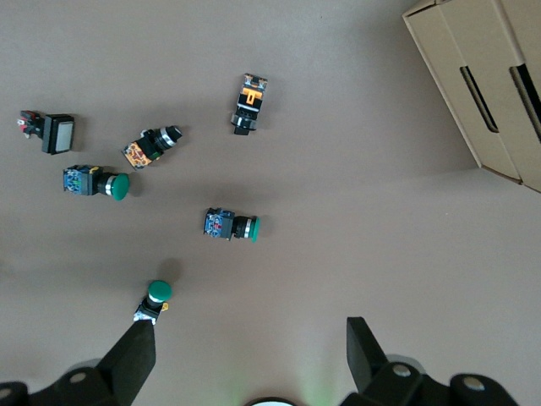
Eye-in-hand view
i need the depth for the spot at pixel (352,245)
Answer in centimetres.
Looks like 51.8 centimetres.
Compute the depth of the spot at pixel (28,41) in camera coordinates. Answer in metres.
Estimated at 0.403 metres.
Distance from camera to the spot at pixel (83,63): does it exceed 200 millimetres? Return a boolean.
true
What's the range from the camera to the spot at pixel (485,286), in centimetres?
Estimated at 55.2 centimetres.
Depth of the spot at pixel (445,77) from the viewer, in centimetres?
39.6 centimetres.
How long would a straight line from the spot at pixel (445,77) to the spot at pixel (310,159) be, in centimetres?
Just about 19.5 centimetres.
